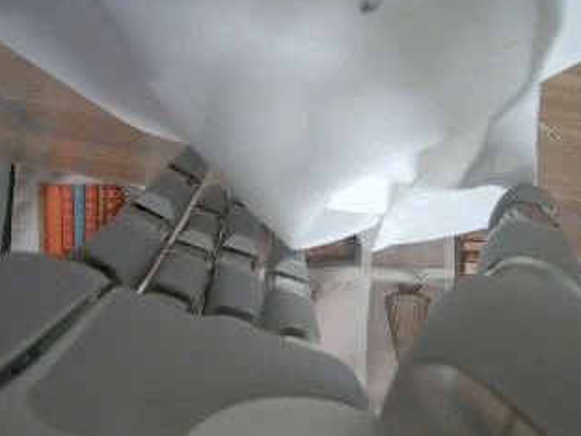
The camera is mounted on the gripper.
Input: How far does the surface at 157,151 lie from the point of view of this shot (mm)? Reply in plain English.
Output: Roughly 416 mm.
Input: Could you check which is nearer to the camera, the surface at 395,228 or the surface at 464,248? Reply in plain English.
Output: Looks like the surface at 395,228.
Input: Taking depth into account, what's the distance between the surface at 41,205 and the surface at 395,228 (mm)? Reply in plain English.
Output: My estimate is 634 mm.
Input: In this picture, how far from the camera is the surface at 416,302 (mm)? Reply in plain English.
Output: It's 688 mm away.
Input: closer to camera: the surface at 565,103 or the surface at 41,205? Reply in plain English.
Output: The surface at 565,103 is nearer.
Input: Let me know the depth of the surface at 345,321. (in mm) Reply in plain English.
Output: About 676 mm from the camera.
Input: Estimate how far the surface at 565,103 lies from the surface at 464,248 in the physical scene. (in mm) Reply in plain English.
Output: Estimated: 541 mm.
